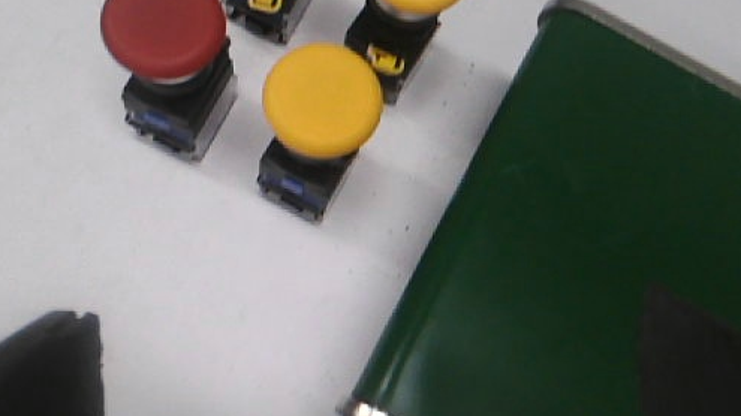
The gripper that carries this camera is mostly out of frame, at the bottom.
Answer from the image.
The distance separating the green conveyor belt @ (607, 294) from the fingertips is 0.14m.
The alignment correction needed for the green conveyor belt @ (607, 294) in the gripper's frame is 0.08m right and 0.04m down.
